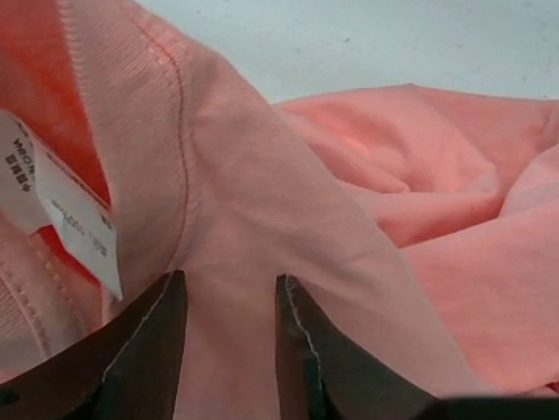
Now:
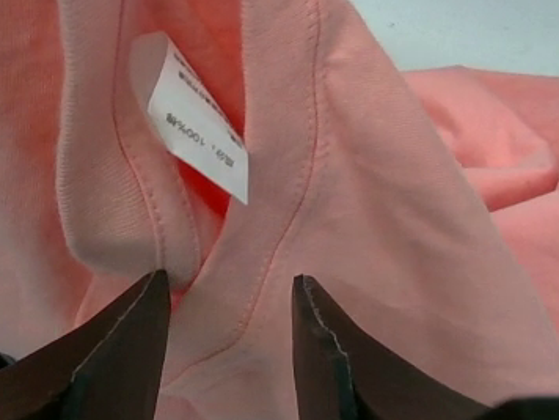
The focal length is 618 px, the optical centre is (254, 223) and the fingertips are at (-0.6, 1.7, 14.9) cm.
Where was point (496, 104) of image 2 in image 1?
[446, 125]
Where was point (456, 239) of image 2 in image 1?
[348, 280]
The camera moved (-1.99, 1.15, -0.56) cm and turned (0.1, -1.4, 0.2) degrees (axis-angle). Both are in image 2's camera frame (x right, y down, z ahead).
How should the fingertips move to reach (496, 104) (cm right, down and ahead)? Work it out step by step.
Match in image 1: (446, 125)
Lens distortion: small
Corrected for the turn = (446, 125) rotated by (-0.1, 1.4, -0.2) degrees = (462, 125)
Disparity in x = 462 − 496 = -34 px
Pixels from centre = 462 − 254 = 208 px
Depth = (focal length × move right − pixels from centre × move ahead) ÷ disparity = (618 × (-1.99) − 208 × (-0.56)) ÷ (-34) = (-1229.82 − (-116.48)) ÷ (-34) = -1113.34 ÷ (-34) = 32.7 cm
Right of the camera = (x − centre x) × depth ÷ focal length = (496 − 254) × 32.7 ÷ 618 = 12.8 cm
Down from the camera = (y − centre y) × depth ÷ focal length = (104 − 223) × 32.7 ÷ 618 = -6.3 cm
From the fingertips = (right, down, depth) − fingertips = (12.8, -6.3, 32.7) − (-0.6, 1.7, 14.9) = (13.4, -8.0, 17.8) cm
Between the fingers? no
